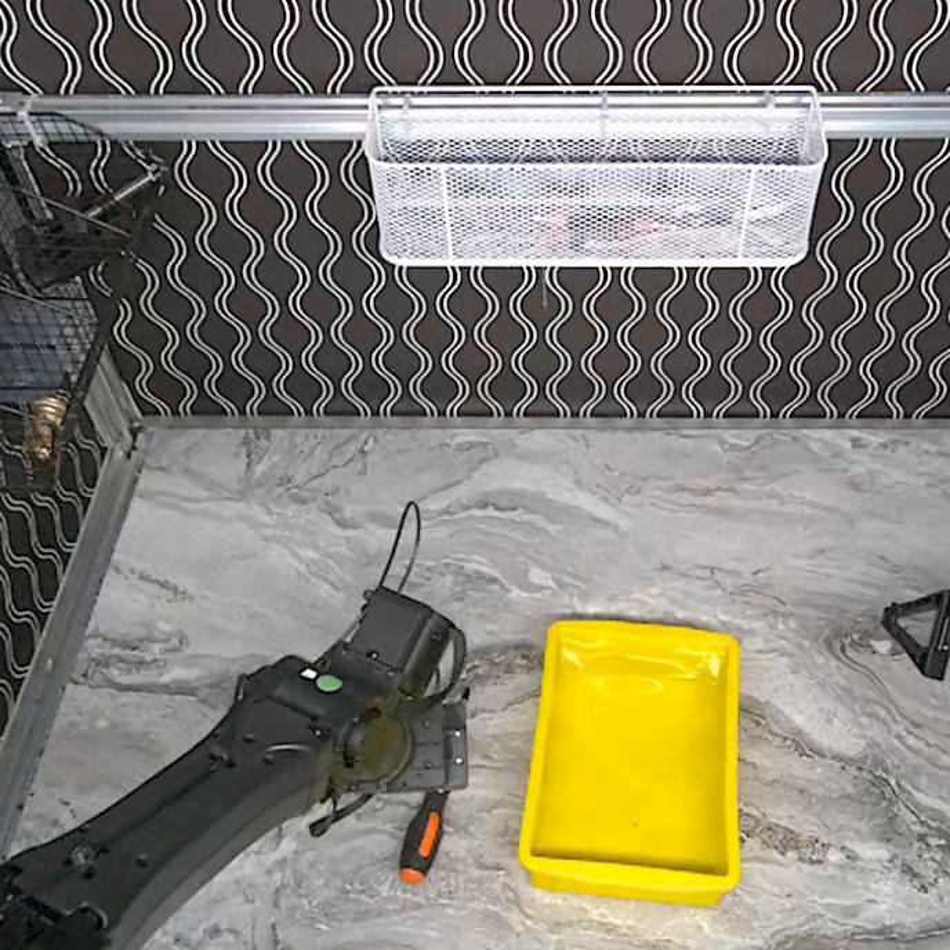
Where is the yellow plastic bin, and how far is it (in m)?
(631, 787), 0.932 m
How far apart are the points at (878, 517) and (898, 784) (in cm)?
32.1
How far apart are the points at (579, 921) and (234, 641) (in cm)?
45.0
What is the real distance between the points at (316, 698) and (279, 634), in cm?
45.6
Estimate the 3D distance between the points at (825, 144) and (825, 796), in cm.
57.4
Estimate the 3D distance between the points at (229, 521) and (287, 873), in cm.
41.8
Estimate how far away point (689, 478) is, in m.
1.183
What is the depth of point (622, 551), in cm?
111.0
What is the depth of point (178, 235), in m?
1.083
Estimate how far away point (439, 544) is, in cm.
113.1
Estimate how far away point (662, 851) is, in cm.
90.3
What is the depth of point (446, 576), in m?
1.091
